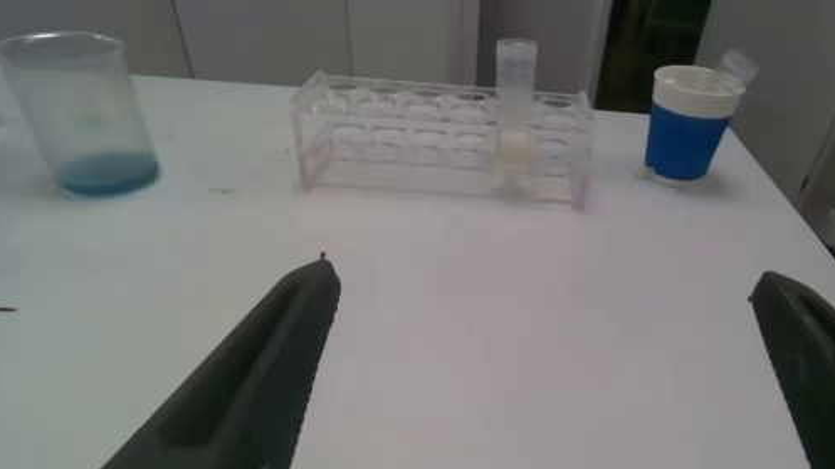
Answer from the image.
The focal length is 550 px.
> How far does the cup at <693, 111> extend at its longest?
0.101 meters
> What's the distance between the test tube at <516, 51> and the cup at <693, 111>?
0.160 meters
> I'd like to know the width of the cup at <693, 111>.
0.063 meters
> i need the depth for the test tube at <516, 51>
0.404 meters
